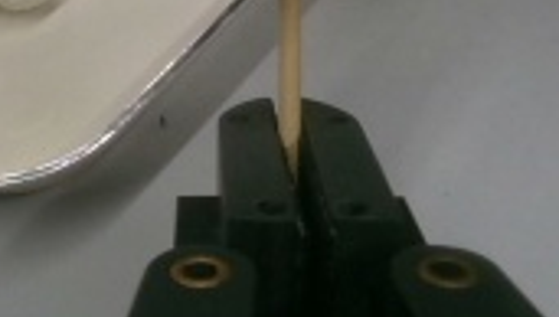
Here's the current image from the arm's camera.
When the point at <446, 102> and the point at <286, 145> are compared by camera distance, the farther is the point at <446, 102>.
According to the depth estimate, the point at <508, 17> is 173 mm from the camera.
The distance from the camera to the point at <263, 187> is 82 mm.
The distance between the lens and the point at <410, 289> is 69 mm.
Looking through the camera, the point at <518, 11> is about 174 mm away.
